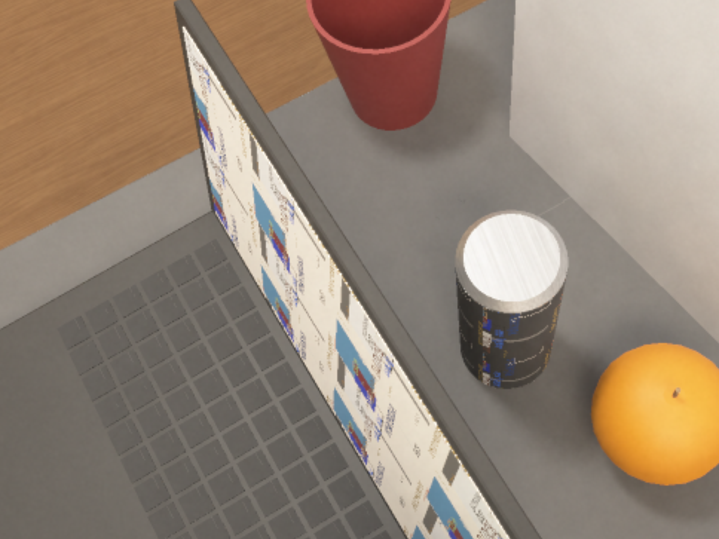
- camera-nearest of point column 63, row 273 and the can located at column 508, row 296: The can located at column 508, row 296.
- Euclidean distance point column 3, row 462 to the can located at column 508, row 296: 12.6 inches.
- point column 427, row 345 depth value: 23.1 inches.
